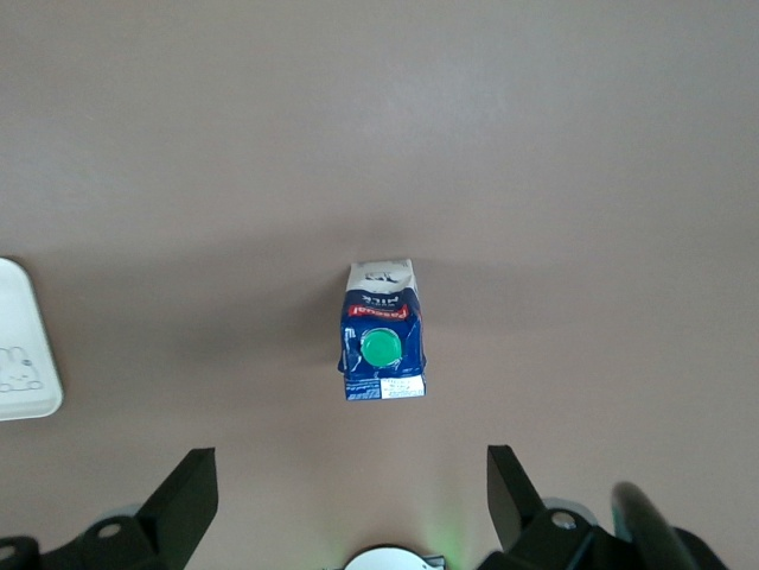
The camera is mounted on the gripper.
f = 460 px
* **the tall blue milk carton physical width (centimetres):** 6.9
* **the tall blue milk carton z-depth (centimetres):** 39.1
